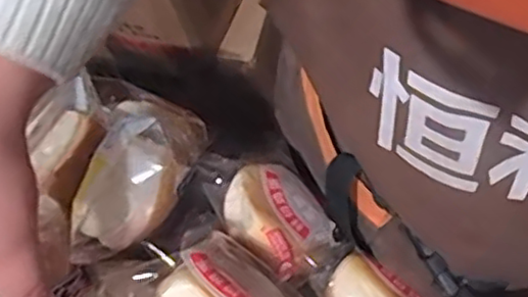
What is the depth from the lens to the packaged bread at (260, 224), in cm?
53.8
